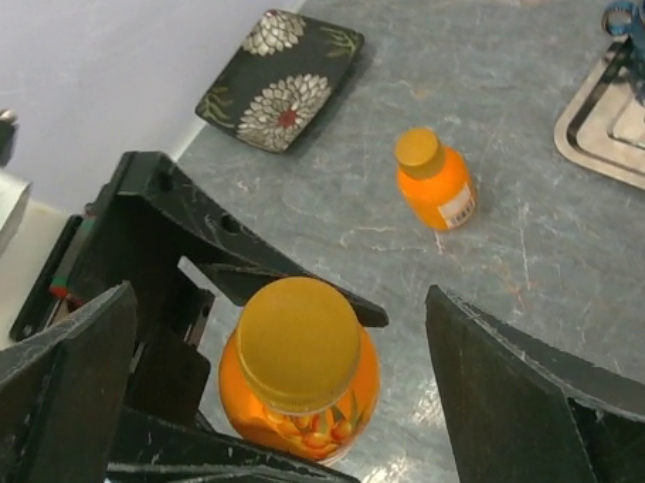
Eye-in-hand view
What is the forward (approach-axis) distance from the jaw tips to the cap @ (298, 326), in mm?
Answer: Around 8mm.
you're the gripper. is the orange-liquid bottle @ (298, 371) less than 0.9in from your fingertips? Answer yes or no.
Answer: No.
